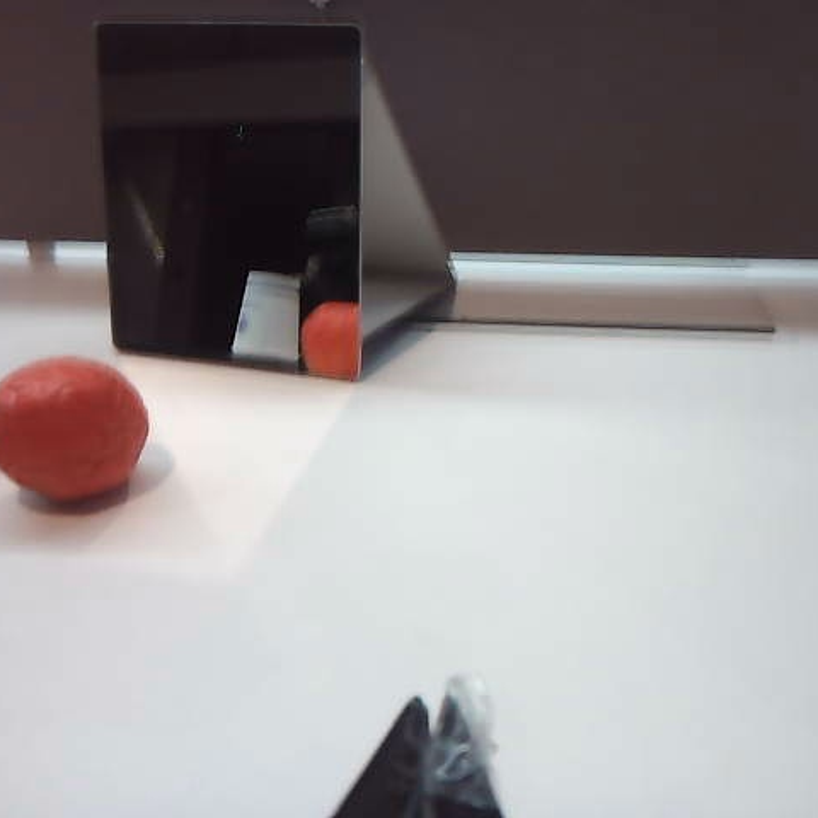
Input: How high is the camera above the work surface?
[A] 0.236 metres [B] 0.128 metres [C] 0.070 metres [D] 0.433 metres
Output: A
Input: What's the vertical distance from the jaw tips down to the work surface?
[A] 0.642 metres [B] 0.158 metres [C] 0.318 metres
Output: B
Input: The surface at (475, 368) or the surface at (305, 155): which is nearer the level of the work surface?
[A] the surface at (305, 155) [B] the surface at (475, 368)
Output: B
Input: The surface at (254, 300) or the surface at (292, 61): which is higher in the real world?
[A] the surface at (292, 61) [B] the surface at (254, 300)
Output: A
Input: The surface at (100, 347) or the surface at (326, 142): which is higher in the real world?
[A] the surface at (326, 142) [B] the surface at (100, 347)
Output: A
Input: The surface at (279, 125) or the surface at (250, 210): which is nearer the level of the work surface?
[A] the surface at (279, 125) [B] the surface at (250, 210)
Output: B
